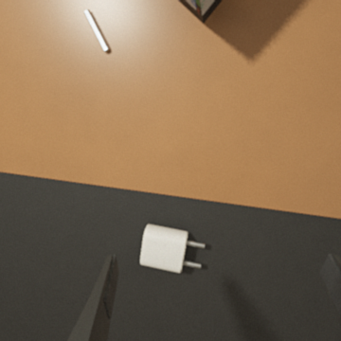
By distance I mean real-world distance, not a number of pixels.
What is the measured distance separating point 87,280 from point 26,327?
94 mm

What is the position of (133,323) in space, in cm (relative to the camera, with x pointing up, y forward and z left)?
(-14.8, 27.6, 3.6)

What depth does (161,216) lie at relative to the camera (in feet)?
0.808

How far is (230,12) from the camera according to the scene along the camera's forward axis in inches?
7.96

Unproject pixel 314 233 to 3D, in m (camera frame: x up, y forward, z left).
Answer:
(-0.051, 0.229, -0.118)

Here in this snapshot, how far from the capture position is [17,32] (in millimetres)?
229

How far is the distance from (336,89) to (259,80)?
0.179 ft

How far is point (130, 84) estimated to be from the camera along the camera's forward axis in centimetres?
22.4

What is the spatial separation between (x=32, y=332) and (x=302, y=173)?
1.004ft

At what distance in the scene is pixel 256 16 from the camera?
200mm

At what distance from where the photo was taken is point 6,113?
24.6 cm

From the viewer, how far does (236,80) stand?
212 mm

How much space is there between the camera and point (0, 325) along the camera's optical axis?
0.301 meters

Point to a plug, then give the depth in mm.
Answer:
(167, 248), 231 mm
